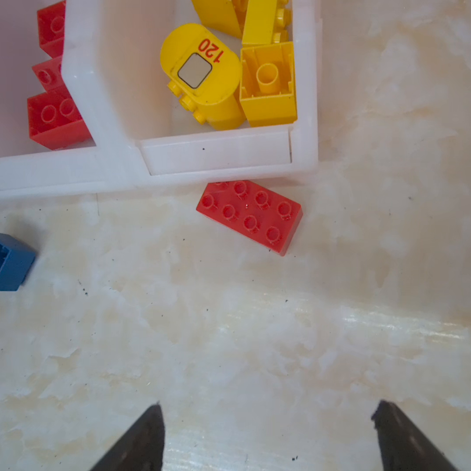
Operator: how far ahead along the gripper direction is the red oblong lego @ (x=244, y=205)
In centimetres, please. Round it.
Robot: 12 cm.
Operator: Which lies nearer to the arm's fingertips, the blue lego @ (x=0, y=260) or the yellow container @ (x=202, y=67)?
Robot: The yellow container.
Operator: I'm trying to aim at the red oblong lego @ (x=244, y=205) — tell me the sideways and up/down shift. In centimetres, please. Round it.
Robot: 2 cm to the left and 3 cm up.
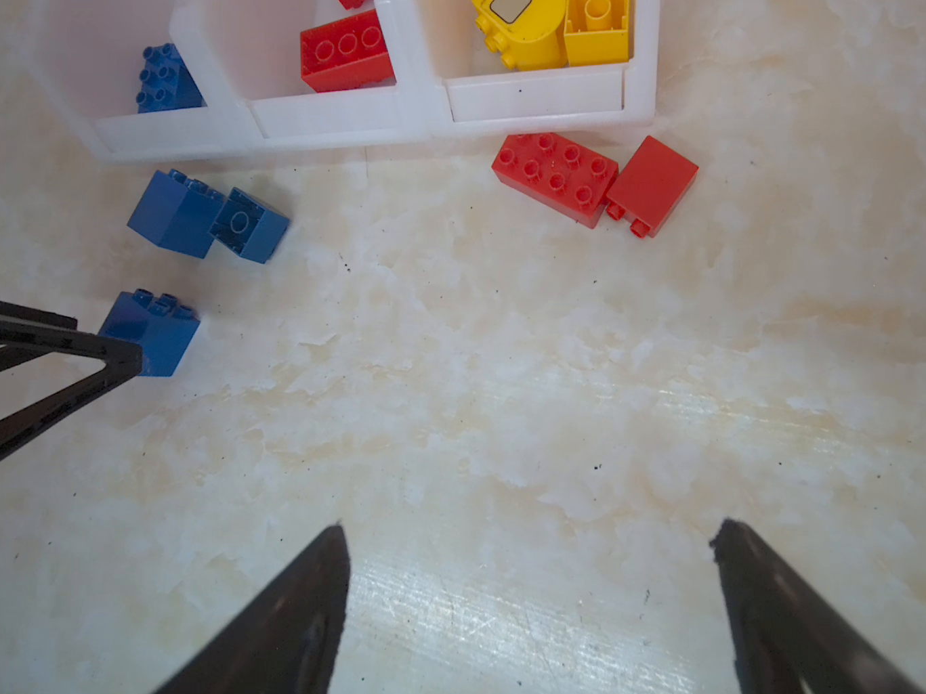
Operator: how far ahead along the gripper direction is the yellow brick @ (x=596, y=33)
In centimetres, please. Round it.
Robot: 19 cm.
Operator: Which lies nearer to the arm's fingertips, the red block @ (x=542, y=166) or the blue brick @ (x=154, y=321)?
Robot: The red block.
Operator: I'm trying to aim at the yellow brick @ (x=596, y=33) — tell me the sideways and up/down shift. In centimetres, please. Round it.
Robot: 3 cm to the right and 10 cm up.
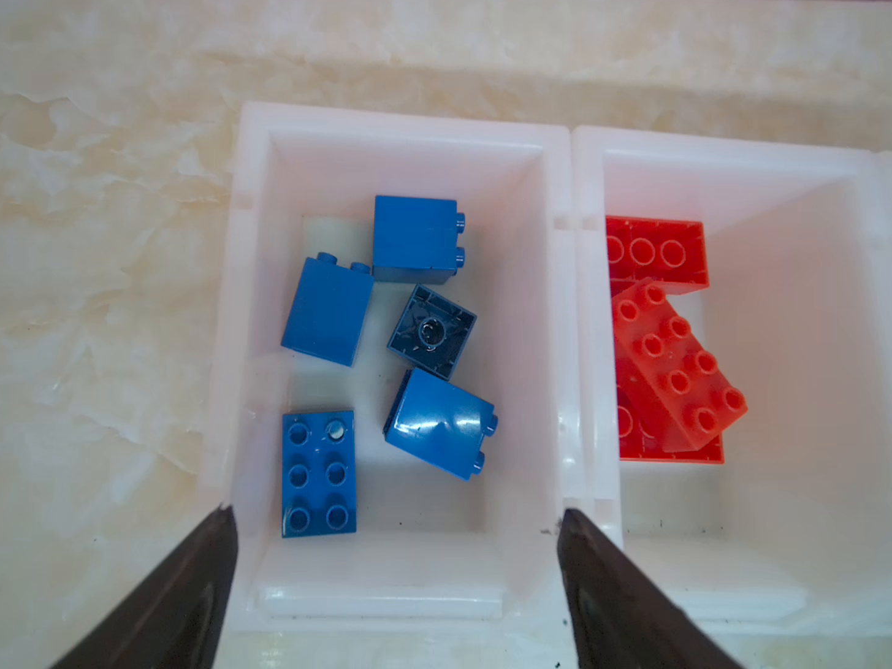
Operator: how far ahead along the gripper direction is the blue lego @ (x=329, y=307)
In centimetres, please. Round it.
Robot: 9 cm.
Operator: I'm trying to aim at the blue lego @ (x=329, y=307) — tell me the sideways and up/down shift. In centimetres, please. Round it.
Robot: 3 cm to the left and 0 cm up.
